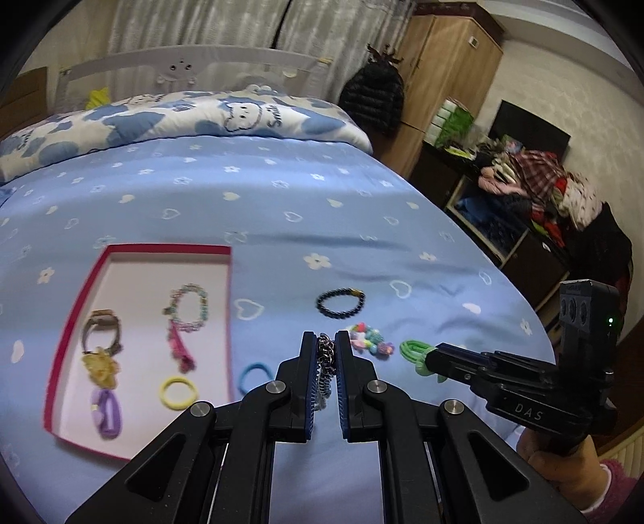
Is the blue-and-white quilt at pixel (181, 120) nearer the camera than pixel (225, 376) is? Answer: No
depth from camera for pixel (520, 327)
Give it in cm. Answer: 38.9
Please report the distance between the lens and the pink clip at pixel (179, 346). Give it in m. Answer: 0.219
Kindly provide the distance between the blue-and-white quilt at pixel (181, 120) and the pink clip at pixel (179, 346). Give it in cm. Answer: 91.1
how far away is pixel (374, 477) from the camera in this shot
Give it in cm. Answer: 17.4
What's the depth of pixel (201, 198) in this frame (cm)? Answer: 45.5
